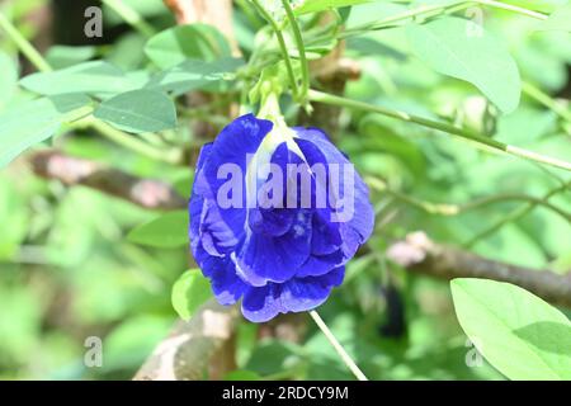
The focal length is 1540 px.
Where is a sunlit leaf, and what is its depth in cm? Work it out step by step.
Pixel: (468, 57)
Endpoints: (411, 24), (520, 91)
Size in the image = sqrt((520 - 411)^2 + (91 - 24)^2) = 128 px
Real size: about 3.1 cm
Depth = focal length * real size / size in the image = 1540 * 3.1 / 128 = 37.3 cm
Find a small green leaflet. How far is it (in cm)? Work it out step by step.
Pixel: (81, 80)
Endpoints: (20, 81), (142, 83)
Size in the image = sqrt((142 - 20)^2 + (83 - 81)^2) = 122 px
Real size: about 3.2 cm
Depth = focal length * real size / size in the image = 1540 * 3.2 / 122 = 40.4 cm
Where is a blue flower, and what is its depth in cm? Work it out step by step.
Pixel: (275, 216)
Endpoints: (268, 122), (283, 312)
Size in the image = sqrt((283 - 268)^2 + (312 - 122)^2) = 191 px
Real size: about 4.5 cm
Depth = focal length * real size / size in the image = 1540 * 4.5 / 191 = 36.3 cm
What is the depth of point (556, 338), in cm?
34.5
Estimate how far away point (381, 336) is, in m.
0.53
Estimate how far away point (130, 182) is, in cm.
53.9
